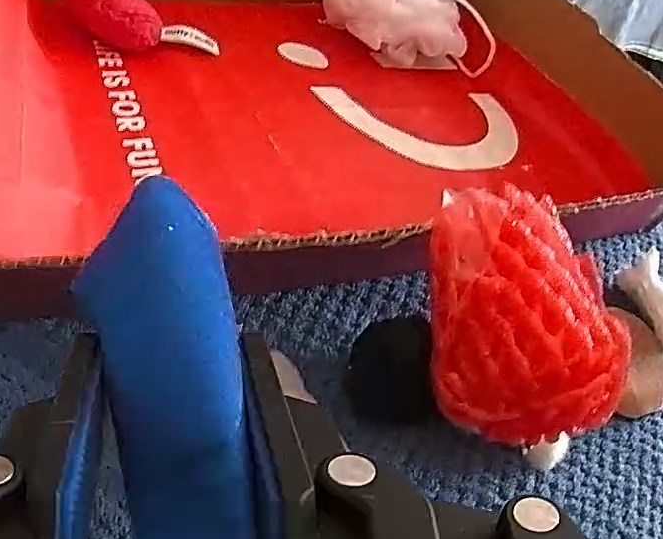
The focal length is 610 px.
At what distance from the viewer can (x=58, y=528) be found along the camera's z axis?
0.065 metres

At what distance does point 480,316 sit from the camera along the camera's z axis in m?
0.166

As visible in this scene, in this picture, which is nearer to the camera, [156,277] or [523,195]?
[156,277]

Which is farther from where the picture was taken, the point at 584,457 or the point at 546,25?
the point at 546,25

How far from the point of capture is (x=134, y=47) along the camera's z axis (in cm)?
29.5

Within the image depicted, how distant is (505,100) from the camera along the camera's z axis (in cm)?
38.3

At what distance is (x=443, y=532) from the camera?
0.077 metres

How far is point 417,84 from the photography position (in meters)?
0.365

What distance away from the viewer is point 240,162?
258 millimetres

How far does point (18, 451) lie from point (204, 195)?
0.171m

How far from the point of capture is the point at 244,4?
1.258ft

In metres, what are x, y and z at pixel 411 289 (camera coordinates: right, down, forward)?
(0.031, 0.008, 0.237)

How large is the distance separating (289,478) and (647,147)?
31.5 cm

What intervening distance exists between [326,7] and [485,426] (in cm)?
30.0

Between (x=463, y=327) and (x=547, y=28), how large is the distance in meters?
0.278

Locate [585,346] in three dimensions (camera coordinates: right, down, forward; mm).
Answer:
(69, 22, 154)

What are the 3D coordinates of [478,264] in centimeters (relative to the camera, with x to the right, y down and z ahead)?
(4.2, -0.1, 17.2)

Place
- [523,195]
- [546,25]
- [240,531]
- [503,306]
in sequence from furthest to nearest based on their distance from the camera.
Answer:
[546,25] > [523,195] > [503,306] > [240,531]

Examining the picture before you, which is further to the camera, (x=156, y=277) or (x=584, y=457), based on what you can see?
(x=584, y=457)

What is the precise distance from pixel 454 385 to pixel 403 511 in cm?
9.5

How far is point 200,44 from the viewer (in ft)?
1.030

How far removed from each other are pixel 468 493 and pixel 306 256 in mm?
93

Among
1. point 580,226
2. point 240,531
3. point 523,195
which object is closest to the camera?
point 240,531
